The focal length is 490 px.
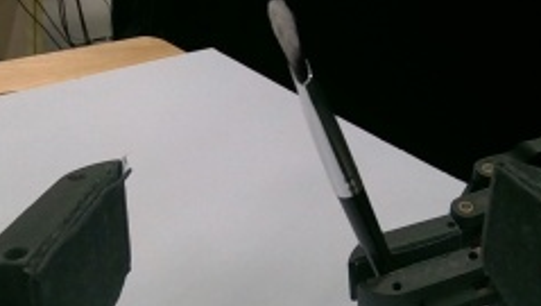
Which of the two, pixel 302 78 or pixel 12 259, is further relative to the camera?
pixel 302 78

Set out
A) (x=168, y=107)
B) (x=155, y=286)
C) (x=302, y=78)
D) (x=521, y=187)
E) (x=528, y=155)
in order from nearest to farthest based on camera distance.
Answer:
(x=521, y=187) → (x=302, y=78) → (x=528, y=155) → (x=155, y=286) → (x=168, y=107)

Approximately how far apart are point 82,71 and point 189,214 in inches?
10.59

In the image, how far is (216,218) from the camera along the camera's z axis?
0.354 metres

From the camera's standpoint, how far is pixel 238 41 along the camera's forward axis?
140.6 cm

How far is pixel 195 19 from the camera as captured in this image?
1483 millimetres

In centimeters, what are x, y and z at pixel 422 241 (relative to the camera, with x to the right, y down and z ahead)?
(5.0, 3.0, 16.5)

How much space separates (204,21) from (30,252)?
4.791 ft

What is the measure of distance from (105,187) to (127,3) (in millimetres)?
1520

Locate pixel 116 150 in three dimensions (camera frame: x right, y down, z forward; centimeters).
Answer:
(-12.5, -0.2, 39.4)

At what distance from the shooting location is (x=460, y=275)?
0.502 ft

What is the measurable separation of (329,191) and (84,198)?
348 millimetres

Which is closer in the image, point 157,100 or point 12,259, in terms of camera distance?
point 12,259

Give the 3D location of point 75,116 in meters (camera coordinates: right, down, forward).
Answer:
(-0.168, -0.031, 0.419)

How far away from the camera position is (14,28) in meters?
1.602

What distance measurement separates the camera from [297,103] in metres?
0.549

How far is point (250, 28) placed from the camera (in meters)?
1.361

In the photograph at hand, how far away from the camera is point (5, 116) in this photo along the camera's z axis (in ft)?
1.291

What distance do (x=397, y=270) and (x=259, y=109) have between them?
36.9cm

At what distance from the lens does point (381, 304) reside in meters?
0.154

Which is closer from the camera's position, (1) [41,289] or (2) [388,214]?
(1) [41,289]

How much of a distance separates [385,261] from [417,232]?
21 mm

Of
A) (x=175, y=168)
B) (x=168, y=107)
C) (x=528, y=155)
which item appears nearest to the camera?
(x=528, y=155)
